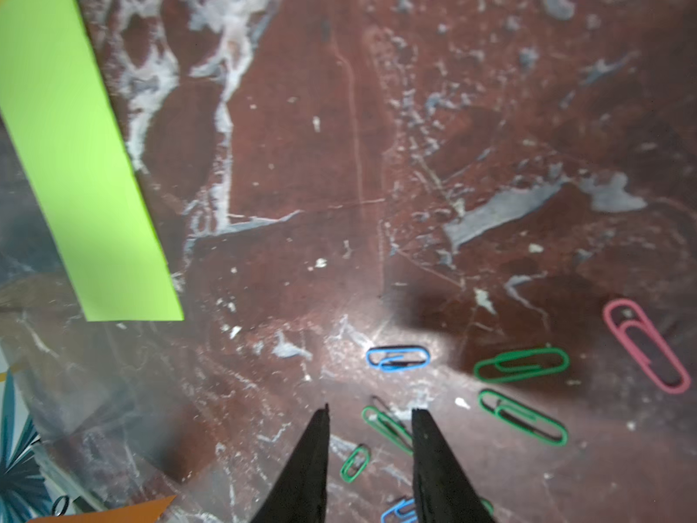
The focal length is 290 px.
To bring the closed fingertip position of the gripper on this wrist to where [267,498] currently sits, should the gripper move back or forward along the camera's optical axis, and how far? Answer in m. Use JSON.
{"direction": "back", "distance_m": 0.032}

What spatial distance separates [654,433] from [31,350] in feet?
2.01

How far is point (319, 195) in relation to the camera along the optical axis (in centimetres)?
11.7

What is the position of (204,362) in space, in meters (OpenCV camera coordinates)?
(-0.092, 0.061, 0.199)

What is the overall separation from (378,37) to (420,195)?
47 millimetres

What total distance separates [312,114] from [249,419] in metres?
0.17

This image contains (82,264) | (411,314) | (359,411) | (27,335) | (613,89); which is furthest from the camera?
(27,335)

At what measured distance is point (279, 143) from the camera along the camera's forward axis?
0.12 m

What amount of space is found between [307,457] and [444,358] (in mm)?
58

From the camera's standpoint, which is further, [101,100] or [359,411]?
[101,100]

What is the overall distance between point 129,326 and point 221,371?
107mm

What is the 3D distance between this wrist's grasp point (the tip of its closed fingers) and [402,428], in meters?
0.04

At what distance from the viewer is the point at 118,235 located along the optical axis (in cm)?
20.9

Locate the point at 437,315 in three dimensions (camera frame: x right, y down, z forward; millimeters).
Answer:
(32, 18, 104)

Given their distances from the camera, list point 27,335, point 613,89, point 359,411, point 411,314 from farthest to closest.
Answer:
point 27,335 → point 359,411 → point 411,314 → point 613,89

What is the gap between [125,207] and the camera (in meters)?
0.20

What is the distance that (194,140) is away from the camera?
0.15 m

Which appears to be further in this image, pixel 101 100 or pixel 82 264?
pixel 82 264

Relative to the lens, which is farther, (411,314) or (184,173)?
(184,173)

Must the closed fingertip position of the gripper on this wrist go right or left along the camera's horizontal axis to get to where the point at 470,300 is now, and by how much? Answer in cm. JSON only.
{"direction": "right", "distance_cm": 3.4}

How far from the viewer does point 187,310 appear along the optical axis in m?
0.19

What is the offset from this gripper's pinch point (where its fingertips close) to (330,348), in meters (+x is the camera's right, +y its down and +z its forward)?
(-0.015, -0.012, 0.041)

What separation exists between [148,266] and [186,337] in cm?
4.9

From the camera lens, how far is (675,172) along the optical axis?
2.49 inches

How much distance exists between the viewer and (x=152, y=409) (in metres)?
0.27

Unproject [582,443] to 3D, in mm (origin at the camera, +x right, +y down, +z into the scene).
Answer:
(75, 54, 90)

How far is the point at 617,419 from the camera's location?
83 millimetres
